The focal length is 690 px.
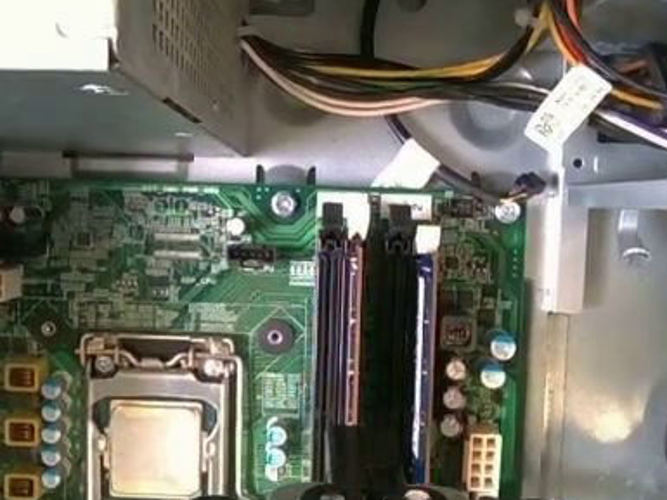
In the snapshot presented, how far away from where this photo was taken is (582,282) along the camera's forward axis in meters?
0.23

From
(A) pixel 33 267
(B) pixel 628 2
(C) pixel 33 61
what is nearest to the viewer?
(C) pixel 33 61

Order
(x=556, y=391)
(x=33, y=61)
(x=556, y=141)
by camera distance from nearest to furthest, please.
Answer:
(x=33, y=61) < (x=556, y=141) < (x=556, y=391)

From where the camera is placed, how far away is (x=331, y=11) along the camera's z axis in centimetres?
22.7

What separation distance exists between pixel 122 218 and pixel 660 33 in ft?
0.57

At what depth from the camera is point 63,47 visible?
7.8cm

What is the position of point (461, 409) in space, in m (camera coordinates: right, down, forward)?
(0.041, 0.051, 0.221)

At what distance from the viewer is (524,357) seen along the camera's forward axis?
0.24 metres

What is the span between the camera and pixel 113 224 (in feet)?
0.73

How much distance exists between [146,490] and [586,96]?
18.3 cm

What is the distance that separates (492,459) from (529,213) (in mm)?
81

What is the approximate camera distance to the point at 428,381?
204mm

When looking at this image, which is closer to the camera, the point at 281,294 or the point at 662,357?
the point at 281,294

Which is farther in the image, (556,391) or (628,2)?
(556,391)

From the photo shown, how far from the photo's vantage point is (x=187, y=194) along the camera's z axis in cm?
22.2

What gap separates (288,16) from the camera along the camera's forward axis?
22.6 centimetres

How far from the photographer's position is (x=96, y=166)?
0.735ft

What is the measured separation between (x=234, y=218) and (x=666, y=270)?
15.2 centimetres

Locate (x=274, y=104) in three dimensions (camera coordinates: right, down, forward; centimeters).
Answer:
(-2.0, -4.9, 22.9)

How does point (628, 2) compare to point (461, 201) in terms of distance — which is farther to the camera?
point (461, 201)

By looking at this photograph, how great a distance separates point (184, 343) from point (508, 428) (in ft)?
0.36

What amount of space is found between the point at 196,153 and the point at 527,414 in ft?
0.47

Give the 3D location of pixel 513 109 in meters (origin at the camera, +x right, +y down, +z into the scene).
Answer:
(0.061, -0.048, 0.234)
